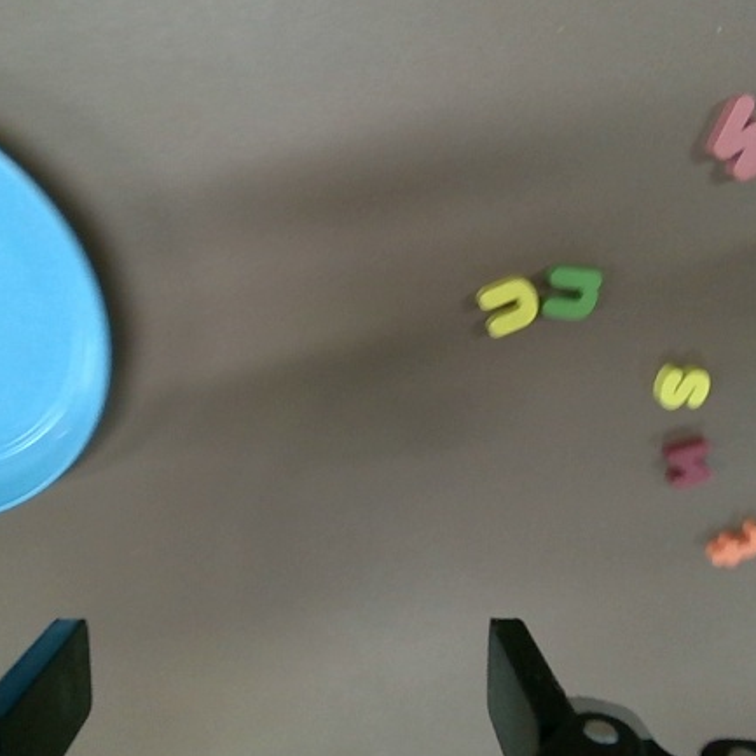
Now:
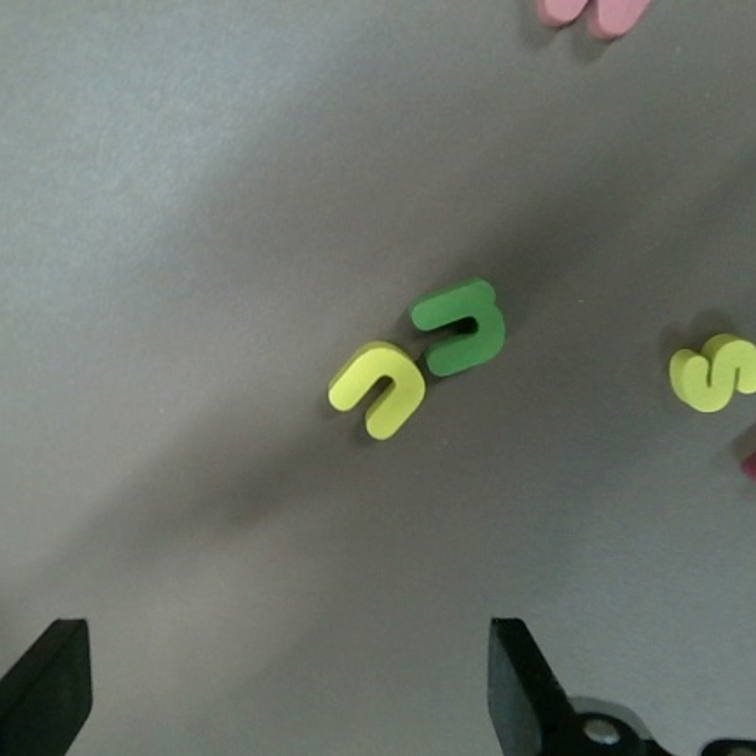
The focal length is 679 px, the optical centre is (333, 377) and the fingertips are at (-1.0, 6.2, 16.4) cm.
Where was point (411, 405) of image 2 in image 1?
[519, 325]
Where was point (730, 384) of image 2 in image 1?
[685, 397]
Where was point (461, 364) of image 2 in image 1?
[560, 314]
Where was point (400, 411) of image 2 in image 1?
[512, 325]
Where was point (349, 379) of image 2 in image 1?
[496, 292]
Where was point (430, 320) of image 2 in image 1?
[559, 281]
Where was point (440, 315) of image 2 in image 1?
[566, 280]
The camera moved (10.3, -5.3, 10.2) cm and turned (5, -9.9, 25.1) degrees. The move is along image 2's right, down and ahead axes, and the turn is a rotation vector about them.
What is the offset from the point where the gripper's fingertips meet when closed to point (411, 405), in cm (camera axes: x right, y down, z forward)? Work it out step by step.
Match in image 1: (519, 325)
Lens distortion: small
With the camera's turn undone = (519, 325) rotated by (-5, 9.9, -25.1) degrees = (617, 277)
Shift in x = 617 - 411 = 206 px
Pixels from centre = 617 - 333 = 284 px
Depth = (focal length × move right - pixels from centre × move ahead) / shift = (679 × 10.3 - 284 × 10.2) / 206 = (6993.7 - 2896.8) / 206 = 4096.9 / 206 = 19.9 cm
Right of the camera = (x - centre x) × depth / focal length = (411 - 333) × 19.9 / 679 = 2.3 cm
Down from the camera = (y - centre y) × depth / focal length = (405 - 377) × 19.9 / 679 = 0.8 cm
Offset = (right, down, depth) - fingertips = (2.3, 0.8, 19.9) - (-1.0, 6.2, 16.4) = (3.3, -5.4, 3.5) cm
Between the fingers? no
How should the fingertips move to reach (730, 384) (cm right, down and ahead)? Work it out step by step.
Match in image 1: (685, 397)
Lens distortion: small
With the camera's turn undone = (685, 397) rotated by (-5, 9.9, -25.1) degrees = (829, 265)
Shift in y = 265 - 384 = -119 px
Pixels from centre = 265 - 377 = -112 px
Depth = (focal length × move down - pixels from centre × move ahead) / shift = (679 × (-5.3) - (-112) × 10.2) / (-119) = (-3598.7 - (-1142.4)) / (-119) = -2456.3 / (-119) = 20.6 cm
Right of the camera = (x - centre x) × depth / focal length = (730 - 333) × 20.6 / 679 = 12.0 cm
Down from the camera = (y - centre y) × depth / focal length = (384 - 377) × 20.6 / 679 = 0.2 cm
Offset = (right, down, depth) - fingertips = (12.0, 0.2, 20.6) - (-1.0, 6.2, 16.4) = (13.0, -6.0, 4.2) cm
Between the fingers? no
